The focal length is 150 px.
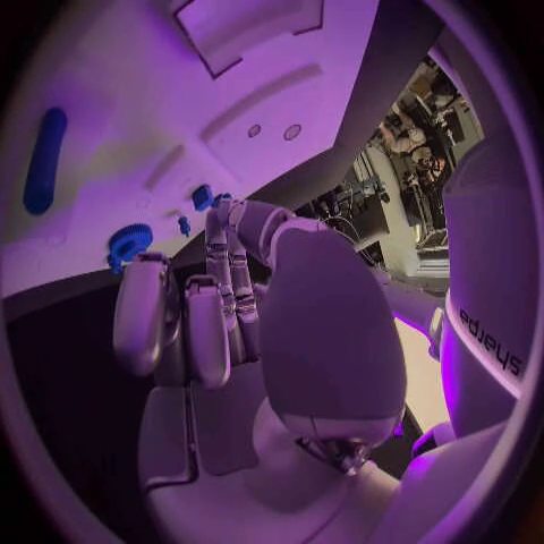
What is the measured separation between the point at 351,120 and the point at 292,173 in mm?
132

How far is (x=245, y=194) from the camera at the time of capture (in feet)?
0.800

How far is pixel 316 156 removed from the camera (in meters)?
0.240

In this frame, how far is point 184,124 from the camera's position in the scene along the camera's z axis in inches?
3.24

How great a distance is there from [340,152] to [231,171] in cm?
24.4

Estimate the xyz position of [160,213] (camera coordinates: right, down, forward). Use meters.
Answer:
(-0.134, -0.058, 0.157)

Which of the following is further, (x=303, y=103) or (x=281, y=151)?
(x=281, y=151)

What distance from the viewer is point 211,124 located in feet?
0.312

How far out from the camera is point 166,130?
0.078 meters

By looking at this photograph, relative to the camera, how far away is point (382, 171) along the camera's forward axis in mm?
2005

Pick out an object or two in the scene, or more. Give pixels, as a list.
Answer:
- blue gear (127, 240)

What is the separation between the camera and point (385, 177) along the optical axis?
6.618 feet

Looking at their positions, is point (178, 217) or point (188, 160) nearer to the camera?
point (188, 160)

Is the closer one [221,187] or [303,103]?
[303,103]

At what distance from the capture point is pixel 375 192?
1230 millimetres

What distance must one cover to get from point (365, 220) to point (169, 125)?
64.44 inches

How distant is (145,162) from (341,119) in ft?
0.769

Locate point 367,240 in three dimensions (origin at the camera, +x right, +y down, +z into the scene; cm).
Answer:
(97.0, -24.4, 130.0)
